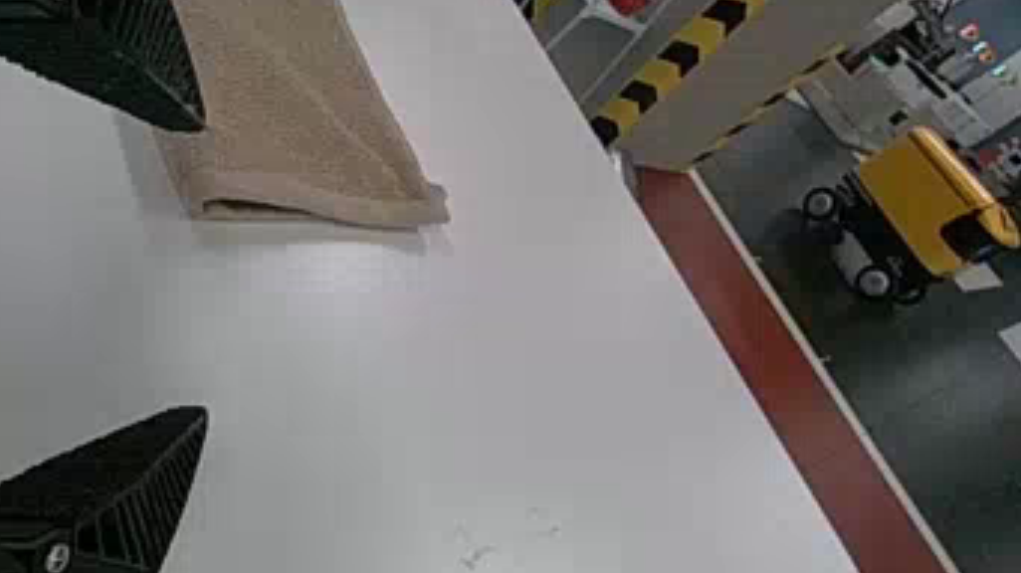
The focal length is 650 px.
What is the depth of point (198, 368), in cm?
26.2
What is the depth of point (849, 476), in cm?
239.7
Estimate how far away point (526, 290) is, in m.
0.419
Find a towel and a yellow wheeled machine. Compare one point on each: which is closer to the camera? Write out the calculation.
Towel: pixel (303, 153), depth ≈ 35.2 cm
Yellow wheeled machine: pixel (915, 219), depth ≈ 344.7 cm
Comparison: 35.2 < 344.7
Closer: towel
